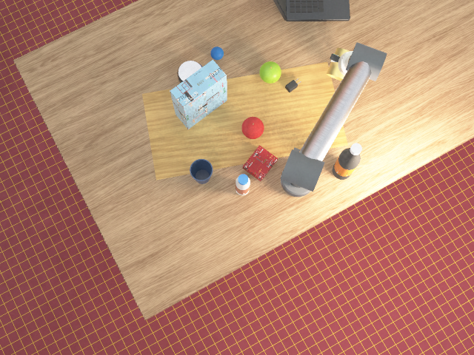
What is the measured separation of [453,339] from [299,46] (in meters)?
1.346

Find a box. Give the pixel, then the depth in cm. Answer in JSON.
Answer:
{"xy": [200, 94], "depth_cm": 177.3}

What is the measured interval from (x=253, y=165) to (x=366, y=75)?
1.490ft

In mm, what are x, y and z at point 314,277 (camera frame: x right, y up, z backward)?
(317, -412, -2543)

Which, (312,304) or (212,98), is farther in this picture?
(312,304)

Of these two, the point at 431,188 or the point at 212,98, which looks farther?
the point at 431,188

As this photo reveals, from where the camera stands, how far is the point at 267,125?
1958 millimetres

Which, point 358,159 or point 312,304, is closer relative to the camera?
point 358,159

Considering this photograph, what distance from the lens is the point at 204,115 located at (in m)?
1.939

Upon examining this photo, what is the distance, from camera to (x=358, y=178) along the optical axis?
1918 millimetres

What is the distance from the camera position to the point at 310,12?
2047 millimetres

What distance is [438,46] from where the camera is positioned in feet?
6.675

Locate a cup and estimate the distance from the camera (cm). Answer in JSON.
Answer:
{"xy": [201, 171], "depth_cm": 191.4}

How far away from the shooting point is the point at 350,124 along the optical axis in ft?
6.440

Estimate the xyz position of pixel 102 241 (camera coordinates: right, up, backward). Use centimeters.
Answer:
(-55.8, -26.6, -257.2)

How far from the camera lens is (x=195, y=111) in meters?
1.855

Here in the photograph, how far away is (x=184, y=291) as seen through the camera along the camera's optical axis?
1827mm

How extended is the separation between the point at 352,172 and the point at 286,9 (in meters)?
0.600

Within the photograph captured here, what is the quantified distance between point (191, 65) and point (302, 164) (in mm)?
643
